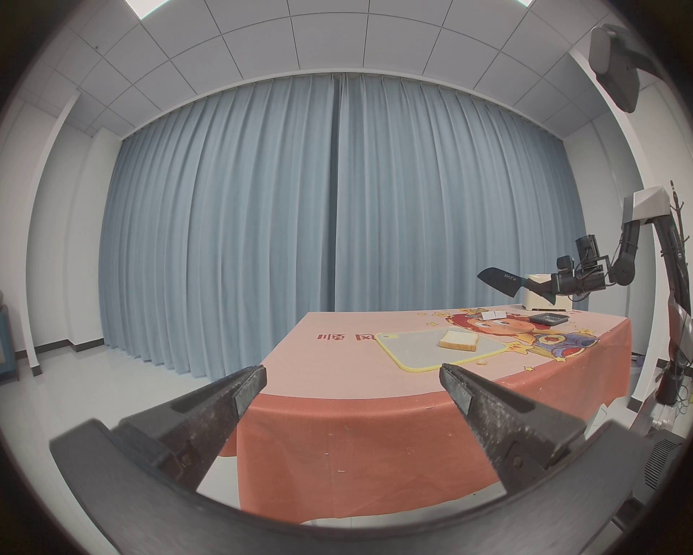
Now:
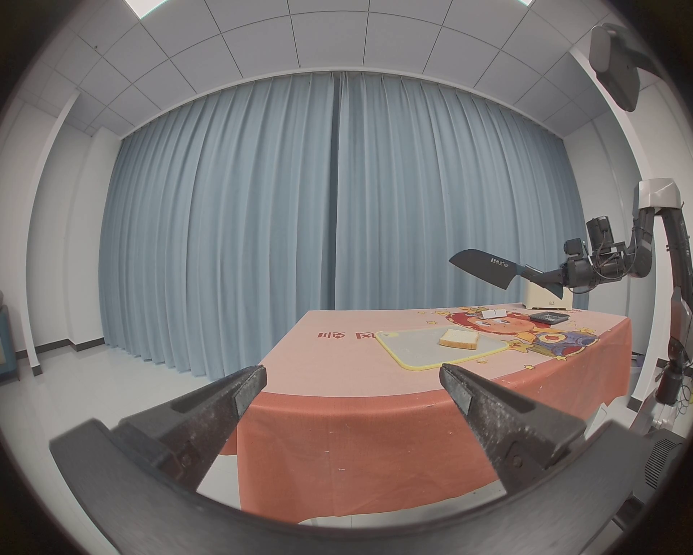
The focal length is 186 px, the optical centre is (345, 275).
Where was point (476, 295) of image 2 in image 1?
[476, 296]
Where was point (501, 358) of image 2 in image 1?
[500, 359]
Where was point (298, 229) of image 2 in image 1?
[298, 231]
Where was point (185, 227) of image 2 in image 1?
[185, 228]
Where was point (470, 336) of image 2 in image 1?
[470, 338]
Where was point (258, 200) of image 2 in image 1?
[258, 201]
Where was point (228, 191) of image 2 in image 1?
[228, 192]
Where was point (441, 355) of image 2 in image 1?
[441, 356]
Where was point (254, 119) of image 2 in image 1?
[254, 121]
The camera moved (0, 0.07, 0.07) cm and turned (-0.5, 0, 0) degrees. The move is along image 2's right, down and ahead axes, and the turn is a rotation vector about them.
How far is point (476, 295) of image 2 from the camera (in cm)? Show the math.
In image 1: (476, 296)
Lens distortion: too large to triangulate
Depth ≈ 127.7 cm
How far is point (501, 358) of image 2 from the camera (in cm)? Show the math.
In image 1: (500, 359)
Lens distortion: too large to triangulate
Depth ≈ 25.8 cm
